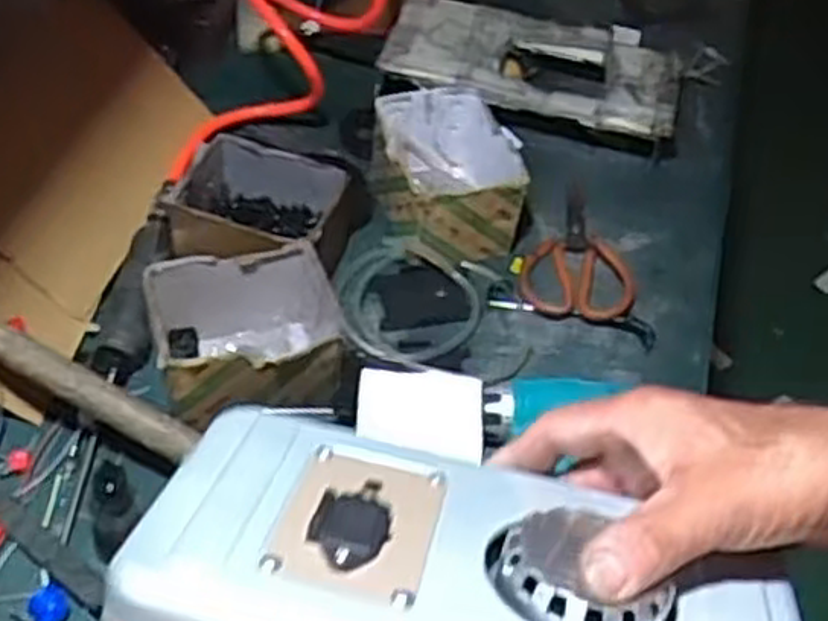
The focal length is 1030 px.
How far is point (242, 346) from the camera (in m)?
0.77
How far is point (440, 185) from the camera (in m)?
0.92
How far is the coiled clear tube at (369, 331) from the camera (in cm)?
90.7
